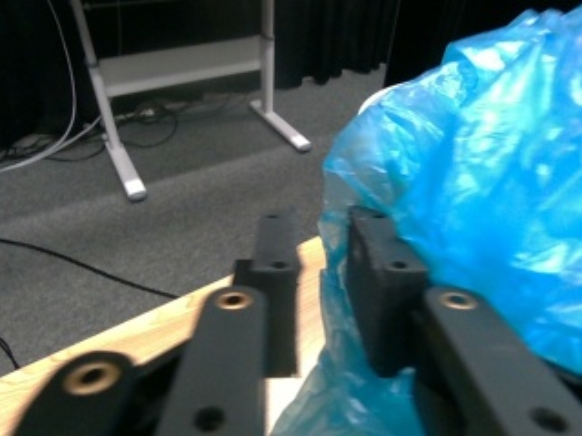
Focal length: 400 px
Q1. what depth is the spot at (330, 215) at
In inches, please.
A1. 5.1

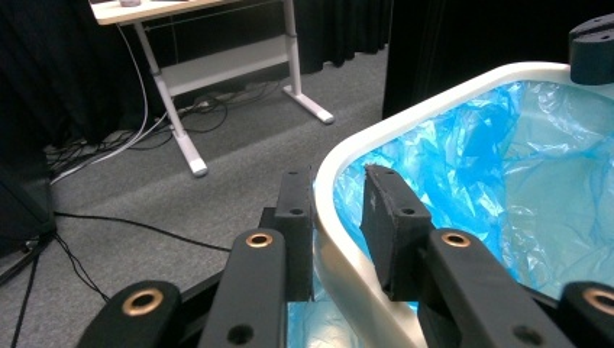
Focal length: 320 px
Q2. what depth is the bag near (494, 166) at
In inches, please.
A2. 7.5

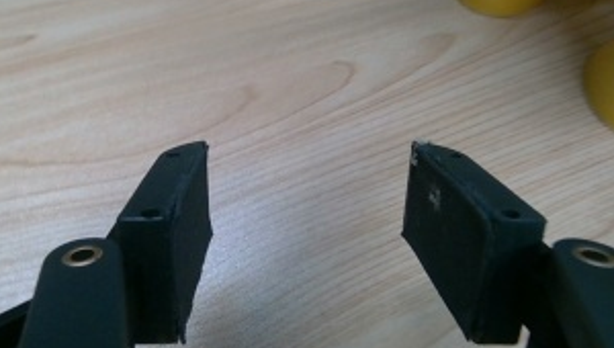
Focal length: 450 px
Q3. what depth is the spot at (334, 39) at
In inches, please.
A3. 7.4

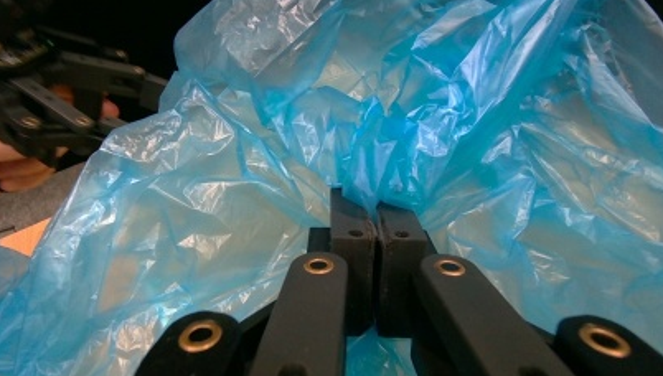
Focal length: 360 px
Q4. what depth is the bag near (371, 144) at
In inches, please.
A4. 3.9

